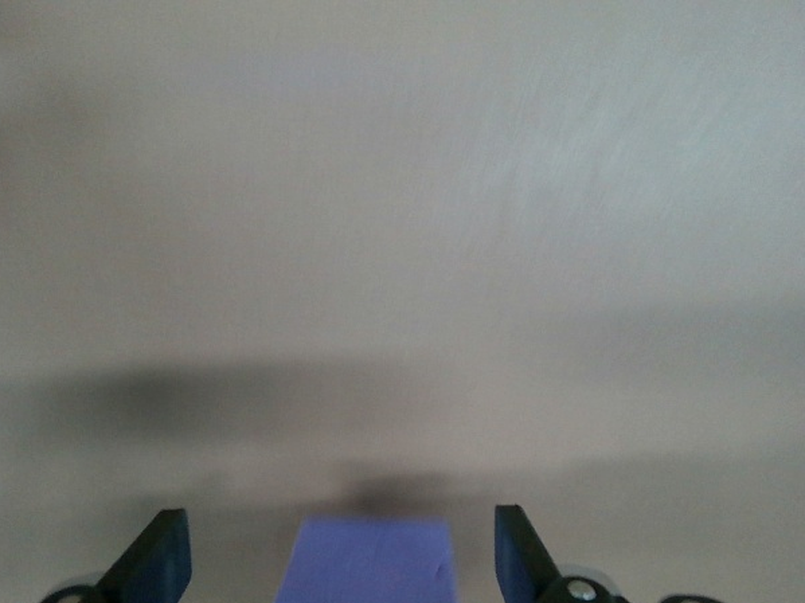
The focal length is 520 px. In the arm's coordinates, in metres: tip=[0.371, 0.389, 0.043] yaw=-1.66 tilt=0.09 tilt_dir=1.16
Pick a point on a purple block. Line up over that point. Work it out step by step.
Purple block: at (368, 584)
Going straight down, the gripper lands at: (360, 460)
Offset right in the picture ≈ 0.009 m
Offset up in the picture ≈ -0.015 m
Picture right, in the arm's axes = (cos(yaw), sin(yaw)) = (cos(-1.66), sin(-1.66)) = (-0.089, -0.996)
Picture up, in the arm's axes = (-sin(yaw), cos(yaw)) = (0.996, -0.089)
Move = offset right × picture right + offset up × picture up = 0.009 × (-0.089, -0.996) + (-0.015) × (0.996, -0.089) = (-0.016, -0.008) m
Goal = tip + move = (0.371, 0.389) + (-0.016, -0.008) = (0.355, 0.381) m
Length of the move = √((-0.016)² + (-0.008)²) = 0.018 m
Already lined up (within 0.02 m)? 0.018 < 0.02, so yes
